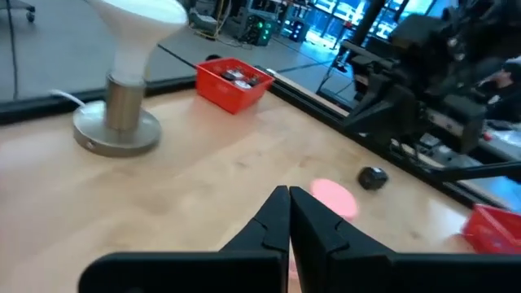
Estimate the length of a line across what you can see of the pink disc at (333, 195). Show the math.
True size ≈ 4.4 cm
Edge pixels: (313, 180), (357, 213)
Size in pixels = √((357 - 313)² + (213 - 180)²) = 55 px
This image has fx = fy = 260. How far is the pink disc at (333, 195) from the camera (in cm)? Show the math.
Distance = focal length × true size / size in pixels = 260 × 4.4 / 55 = 20.8 cm
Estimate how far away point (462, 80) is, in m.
0.29
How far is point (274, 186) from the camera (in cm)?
36.8
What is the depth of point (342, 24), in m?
4.78
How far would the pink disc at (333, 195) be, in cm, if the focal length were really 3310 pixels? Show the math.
Distance = focal length × true size / size in pixels = 3310 × 4.4 / 55 = 264.8 cm
